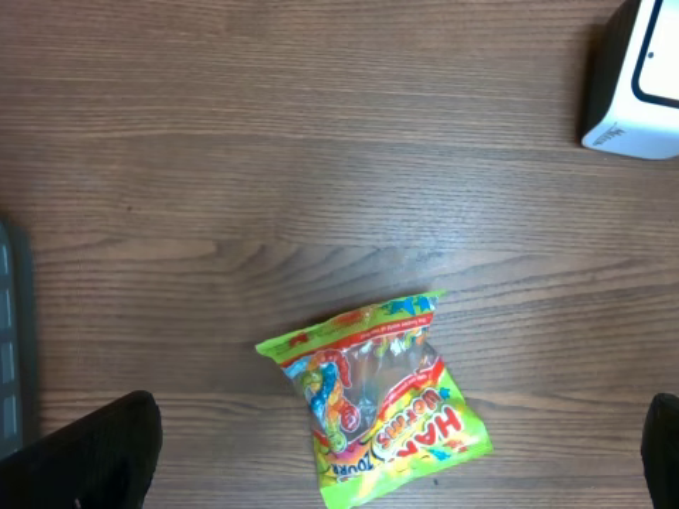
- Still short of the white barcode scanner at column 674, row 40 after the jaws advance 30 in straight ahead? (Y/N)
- N
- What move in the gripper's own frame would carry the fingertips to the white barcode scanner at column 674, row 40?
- It's 0.207 m to the right, 0.068 m up and 0.305 m forward.
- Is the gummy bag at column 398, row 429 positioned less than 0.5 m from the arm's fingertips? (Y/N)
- Y
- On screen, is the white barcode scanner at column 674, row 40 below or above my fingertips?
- The white barcode scanner at column 674, row 40 appears above the fingertips in the camera image.
